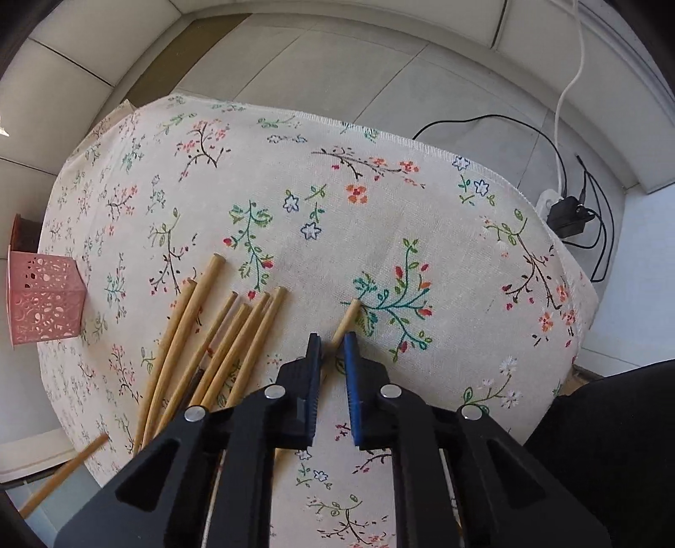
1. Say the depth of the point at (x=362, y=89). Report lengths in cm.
40 centimeters
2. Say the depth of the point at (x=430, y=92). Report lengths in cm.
37 centimeters
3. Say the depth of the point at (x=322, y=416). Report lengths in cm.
13 centimeters
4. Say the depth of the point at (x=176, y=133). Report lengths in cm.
16 centimeters
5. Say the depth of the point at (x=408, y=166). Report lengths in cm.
14 centimeters
